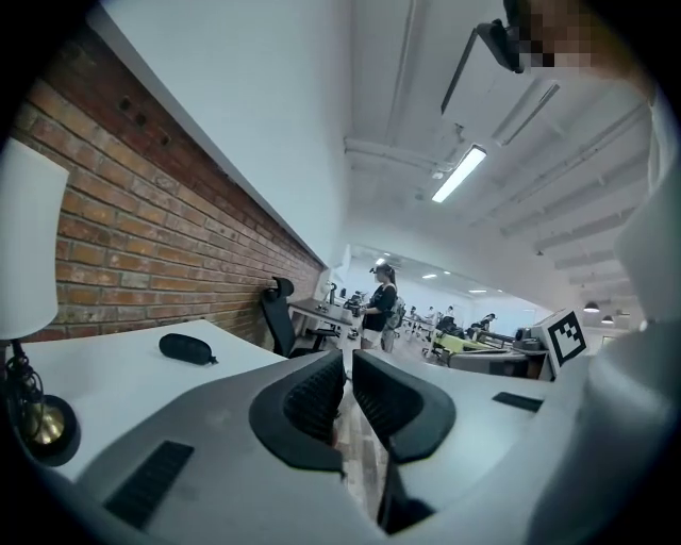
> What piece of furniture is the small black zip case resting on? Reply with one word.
Table
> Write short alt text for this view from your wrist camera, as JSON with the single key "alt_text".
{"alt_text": "Wide-angle view past black gripper jaws, with a lamp and a dark case to the left and a person standing in the background"}
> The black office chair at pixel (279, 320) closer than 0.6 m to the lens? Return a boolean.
false
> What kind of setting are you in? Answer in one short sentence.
You are in an open, office-like room with a brick wall on one side.
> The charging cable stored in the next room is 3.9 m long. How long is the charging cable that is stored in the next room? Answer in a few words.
3.9 m long
